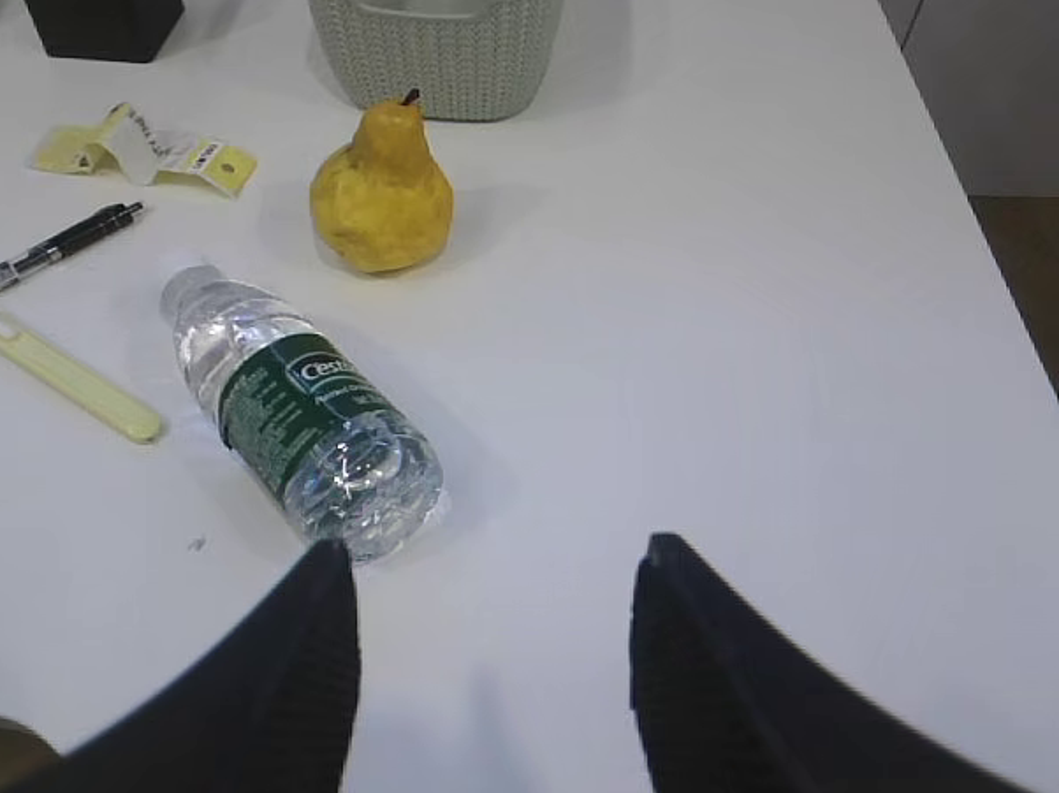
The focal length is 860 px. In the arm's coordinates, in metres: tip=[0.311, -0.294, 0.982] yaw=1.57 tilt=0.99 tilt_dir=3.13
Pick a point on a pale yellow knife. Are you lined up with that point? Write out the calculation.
Pale yellow knife: at (95, 394)
Going straight down, the gripper lands at: (477, 780)
Error right in the image ≈ -0.173 m
Error up in the image ≈ 0.167 m
Image right, in the arm's axes = (cos(yaw), sin(yaw)) = (cos(1.57), sin(1.57)) = (0.001, 1.000)
Image up, in the arm's axes = (-sin(yaw), cos(yaw)) = (-1.000, 0.001)
Move = error right * image right + error up * image up = -0.173 * (0.001, 1.000) + 0.167 * (-1.000, 0.001) = (-0.167, -0.173) m
Goal = tip + move = (0.311, -0.294) + (-0.167, -0.173) = (0.144, -0.467) m
Distance to move = sqrt((-0.167)^2 + (-0.173)^2) = 0.240 m
Lined up (within 0.02 m)? 0.240 >= 0.02, so no
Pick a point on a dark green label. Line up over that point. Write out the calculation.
Dark green label: at (294, 387)
Going straight down, the gripper lands at: (477, 780)
Error right in the image ≈ -0.071 m
Error up in the image ≈ 0.136 m
Image right, in the arm's axes = (cos(yaw), sin(yaw)) = (cos(1.57), sin(1.57)) = (0.001, 1.000)
Image up, in the arm's axes = (-sin(yaw), cos(yaw)) = (-1.000, 0.001)
Move = error right * image right + error up * image up = -0.071 * (0.001, 1.000) + 0.136 * (-1.000, 0.001) = (-0.136, -0.071) m
Goal = tip + move = (0.311, -0.294) + (-0.136, -0.071) = (0.175, -0.365) m
Distance to move = sqrt((-0.136)^2 + (-0.071)^2) = 0.153 m
Lined up before the move (within 0.02 m)? 0.153 >= 0.02, so no
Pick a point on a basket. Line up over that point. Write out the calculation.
Basket: at (470, 48)
Going straight down, the gripper lands at: (477, 780)
Error right in the image ≈ 0.000 m
Error up in the image ≈ 0.377 m
Image right, in the arm's axes = (cos(yaw), sin(yaw)) = (cos(1.57), sin(1.57)) = (0.001, 1.000)
Image up, in the arm's axes = (-sin(yaw), cos(yaw)) = (-1.000, 0.001)
Move = error right * image right + error up * image up = 0.000 * (0.001, 1.000) + 0.377 * (-1.000, 0.001) = (-0.377, 0.000) m
Goal = tip + move = (0.311, -0.294) + (-0.377, 0.000) = (-0.066, -0.294) m
Distance to move = sqrt((-0.377)^2 + 0.000^2) = 0.377 m
Lined up before the move (within 0.02 m)? 0.377 >= 0.02, so no
